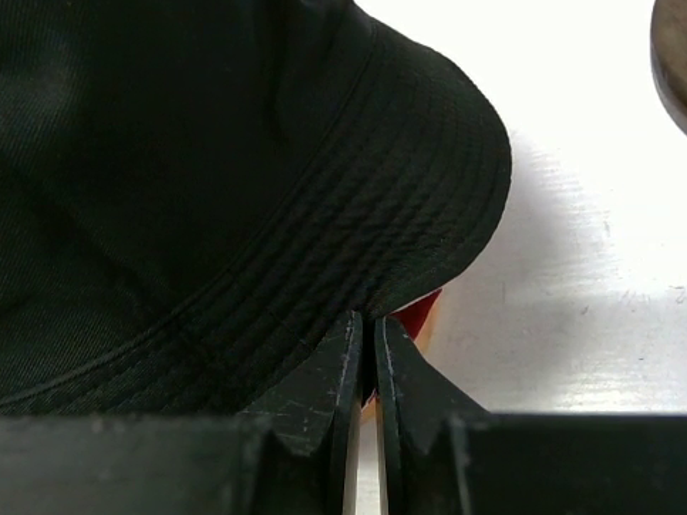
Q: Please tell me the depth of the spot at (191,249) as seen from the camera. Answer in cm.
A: 14.8 cm
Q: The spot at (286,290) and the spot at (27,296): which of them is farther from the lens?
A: the spot at (286,290)
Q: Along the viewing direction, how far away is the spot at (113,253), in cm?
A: 13.7 cm
